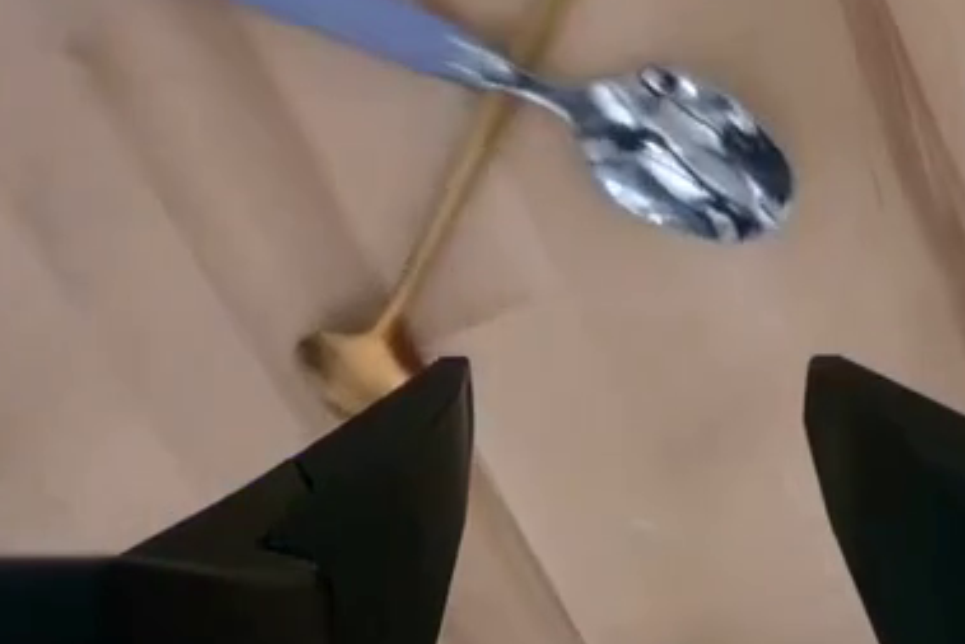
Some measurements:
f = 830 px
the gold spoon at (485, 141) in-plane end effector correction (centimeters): 3.2 left; 0.9 up
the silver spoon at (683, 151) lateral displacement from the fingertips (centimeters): 1.5 right
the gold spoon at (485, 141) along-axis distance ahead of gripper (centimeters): 10.0
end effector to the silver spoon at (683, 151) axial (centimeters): 9.1
